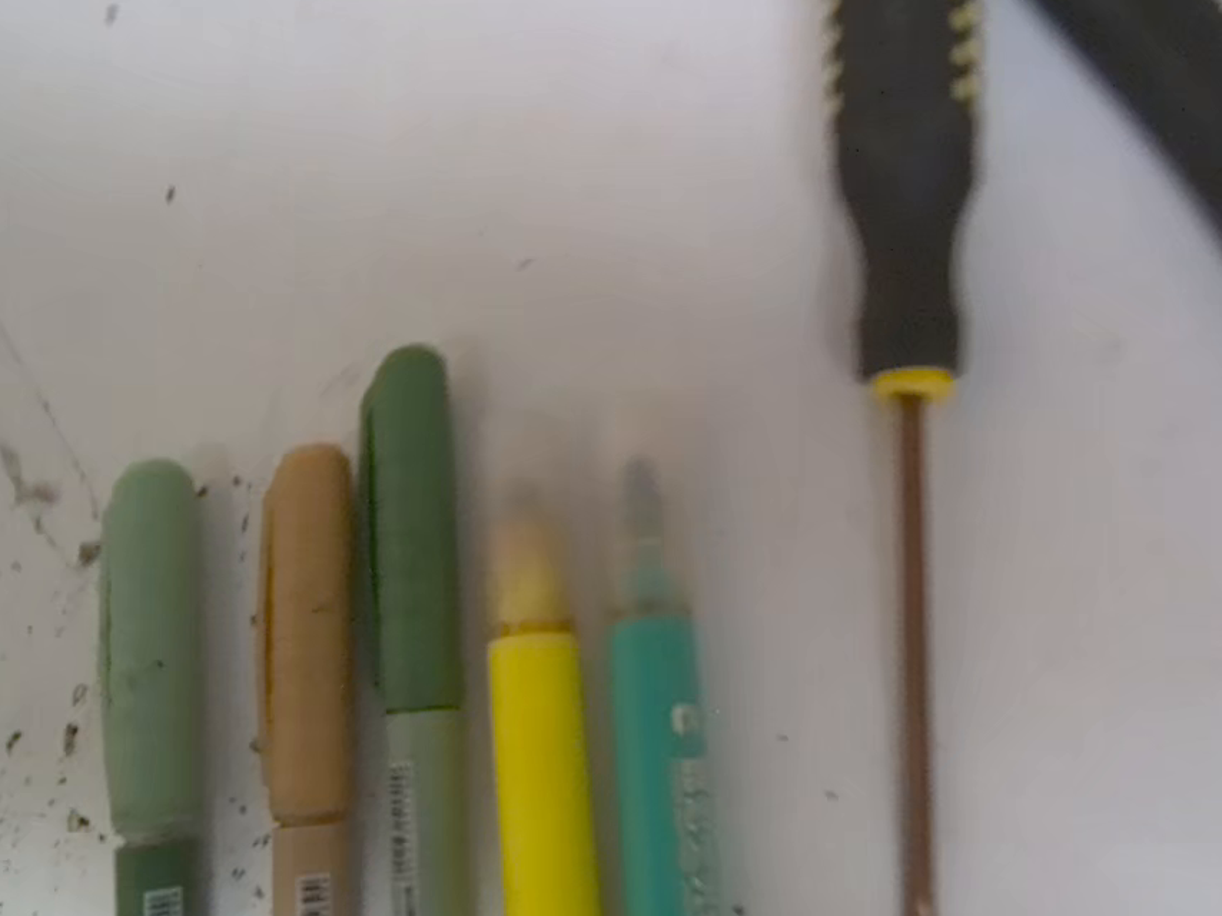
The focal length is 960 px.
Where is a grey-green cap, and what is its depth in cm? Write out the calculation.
Pixel: (152, 651)
Endpoints: (147, 461), (157, 840)
Size in the image = √((157 − 147)² + (840 − 461)²) = 379 px
Real size ≈ 5.9 cm
Distance from the camera = focal length × real size / size in the image = 960 × 5.9 / 379 = 14.9 cm
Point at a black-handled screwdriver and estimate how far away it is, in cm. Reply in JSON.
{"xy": [905, 143], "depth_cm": 15.1}
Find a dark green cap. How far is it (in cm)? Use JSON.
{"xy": [411, 531], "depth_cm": 15.8}
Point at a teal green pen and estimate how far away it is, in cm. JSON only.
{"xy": [664, 826], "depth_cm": 14.9}
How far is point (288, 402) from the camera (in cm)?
17.5
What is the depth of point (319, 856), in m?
0.153
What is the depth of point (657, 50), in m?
0.181
